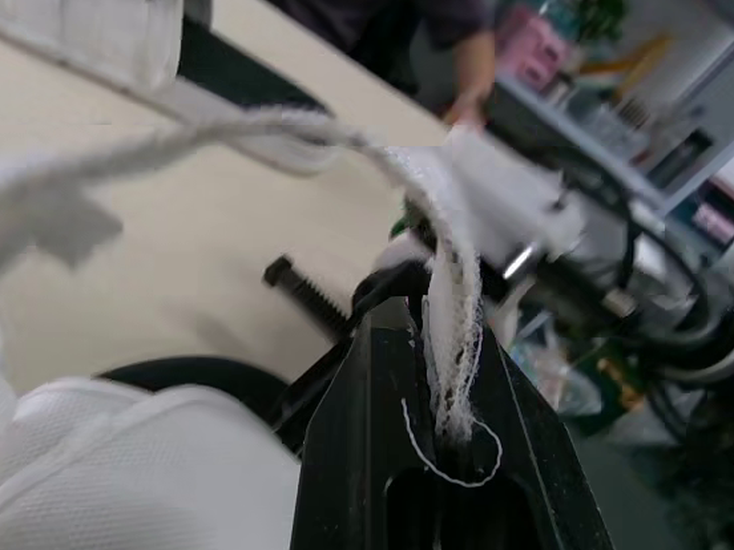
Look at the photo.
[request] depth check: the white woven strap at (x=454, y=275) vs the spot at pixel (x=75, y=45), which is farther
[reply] the spot at pixel (x=75, y=45)
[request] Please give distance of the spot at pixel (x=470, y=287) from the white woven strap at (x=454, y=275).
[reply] 0.1 in
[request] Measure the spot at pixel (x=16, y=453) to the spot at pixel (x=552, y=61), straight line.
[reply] 62.2 in
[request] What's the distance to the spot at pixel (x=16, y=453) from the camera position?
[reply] 4.5 in
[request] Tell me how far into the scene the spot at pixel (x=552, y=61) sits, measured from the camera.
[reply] 56.5 in
